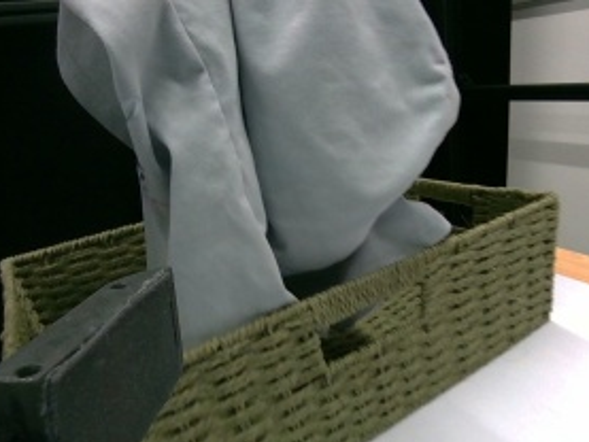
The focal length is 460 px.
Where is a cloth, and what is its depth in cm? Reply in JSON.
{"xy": [277, 103], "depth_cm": 24.4}
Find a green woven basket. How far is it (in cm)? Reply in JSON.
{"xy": [290, 389], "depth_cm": 26.3}
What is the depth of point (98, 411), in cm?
6.7
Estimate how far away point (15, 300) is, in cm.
31.9
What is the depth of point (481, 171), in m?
1.49
